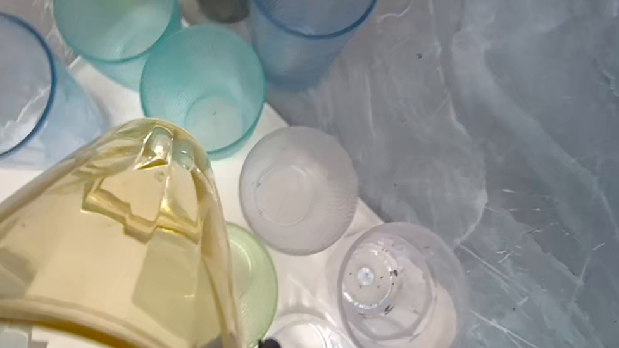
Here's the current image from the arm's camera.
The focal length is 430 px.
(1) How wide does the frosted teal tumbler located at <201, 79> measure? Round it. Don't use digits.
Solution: Eight centimetres
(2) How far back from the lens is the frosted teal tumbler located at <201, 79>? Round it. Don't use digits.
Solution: Twenty-seven centimetres
